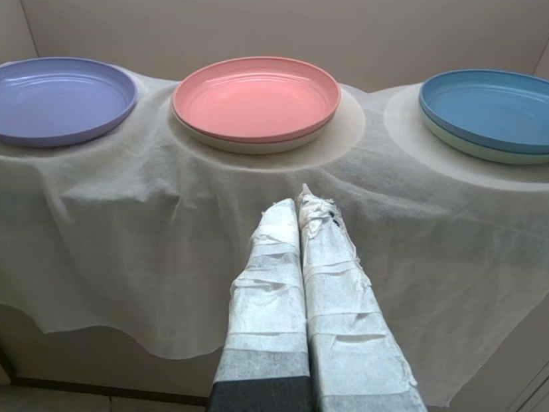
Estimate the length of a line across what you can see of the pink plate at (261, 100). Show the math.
Actual size ≈ 19.7 cm
Opposite edges: (172, 100), (339, 100)
Size in pixels = 339 - 172 = 167 px
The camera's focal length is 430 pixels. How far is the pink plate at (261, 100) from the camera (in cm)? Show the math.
Distance from the camera = focal length × actual size / size in pixels = 430 × 19.7 / 167 = 50.7 cm
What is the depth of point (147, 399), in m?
0.758
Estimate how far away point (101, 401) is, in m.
0.756
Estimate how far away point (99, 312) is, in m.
0.535
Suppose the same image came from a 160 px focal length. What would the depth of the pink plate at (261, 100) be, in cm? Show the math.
Distance from the camera = focal length × actual size / size in pixels = 160 × 19.7 / 167 = 18.9 cm
